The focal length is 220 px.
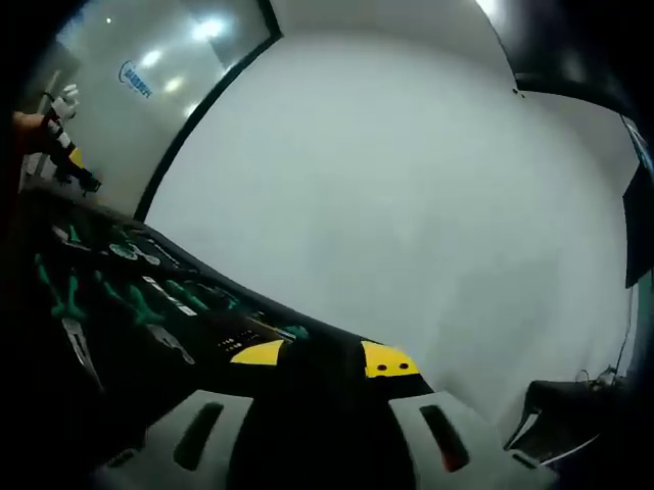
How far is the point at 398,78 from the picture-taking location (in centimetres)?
74.5

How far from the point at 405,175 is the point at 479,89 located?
0.802 metres

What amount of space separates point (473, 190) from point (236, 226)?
84.4 cm

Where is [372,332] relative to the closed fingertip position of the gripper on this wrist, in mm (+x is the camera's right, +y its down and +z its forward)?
(128, 204, 458)

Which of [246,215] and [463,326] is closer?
[463,326]

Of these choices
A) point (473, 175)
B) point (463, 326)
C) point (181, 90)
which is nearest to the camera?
point (463, 326)

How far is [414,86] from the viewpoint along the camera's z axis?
2.378 feet

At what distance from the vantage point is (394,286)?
0.601m

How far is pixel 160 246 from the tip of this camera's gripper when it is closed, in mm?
496

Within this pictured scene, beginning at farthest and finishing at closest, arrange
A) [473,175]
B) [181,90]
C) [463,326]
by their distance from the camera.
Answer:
[181,90] → [473,175] → [463,326]

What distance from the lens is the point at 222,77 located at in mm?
872

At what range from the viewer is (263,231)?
0.694 m

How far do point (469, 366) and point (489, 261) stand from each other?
1.172 feet

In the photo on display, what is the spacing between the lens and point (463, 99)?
680mm

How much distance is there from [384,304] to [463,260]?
289 mm

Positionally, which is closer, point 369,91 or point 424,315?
point 424,315

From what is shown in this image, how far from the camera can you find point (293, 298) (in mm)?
637

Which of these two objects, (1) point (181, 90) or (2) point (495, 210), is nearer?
(2) point (495, 210)

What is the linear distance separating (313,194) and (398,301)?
427mm

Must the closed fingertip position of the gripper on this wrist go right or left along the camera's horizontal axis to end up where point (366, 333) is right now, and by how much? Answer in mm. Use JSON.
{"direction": "right", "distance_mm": 110}

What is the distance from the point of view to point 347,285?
0.622 meters

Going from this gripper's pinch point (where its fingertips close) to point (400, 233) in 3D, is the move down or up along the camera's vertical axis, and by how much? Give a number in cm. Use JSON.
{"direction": "up", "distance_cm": 8.8}

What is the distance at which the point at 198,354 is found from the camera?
0.135 metres

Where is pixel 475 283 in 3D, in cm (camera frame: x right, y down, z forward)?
(47.9, 12.5, 55.7)

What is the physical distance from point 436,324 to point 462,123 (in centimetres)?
79.0

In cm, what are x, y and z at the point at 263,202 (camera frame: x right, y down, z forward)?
(-21.2, -14.2, 71.3)

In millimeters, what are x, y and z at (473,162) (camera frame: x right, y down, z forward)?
(554, -303, 623)
